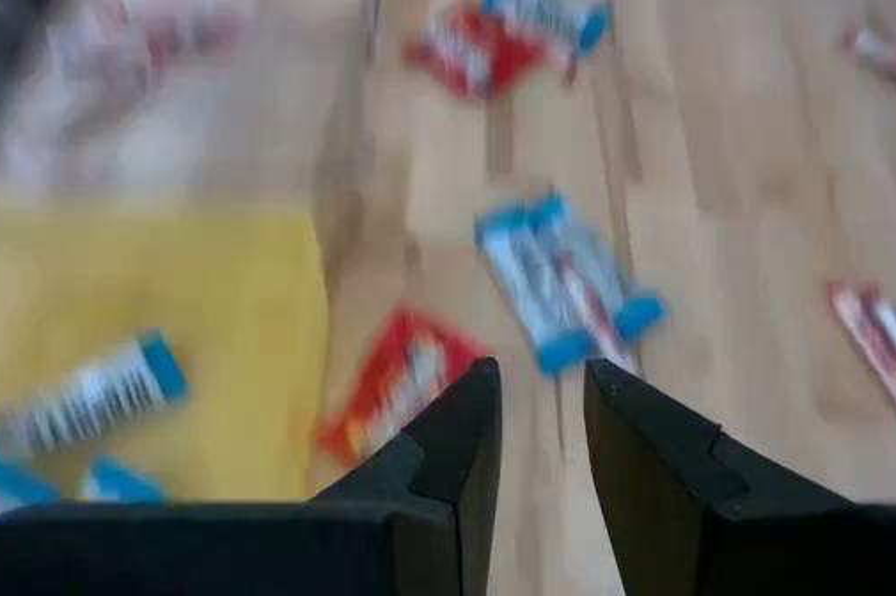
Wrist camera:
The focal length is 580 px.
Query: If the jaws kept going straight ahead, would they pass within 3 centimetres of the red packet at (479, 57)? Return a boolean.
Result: false
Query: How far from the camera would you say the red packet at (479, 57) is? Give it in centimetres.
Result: 39.0
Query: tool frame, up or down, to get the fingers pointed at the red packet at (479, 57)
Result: up
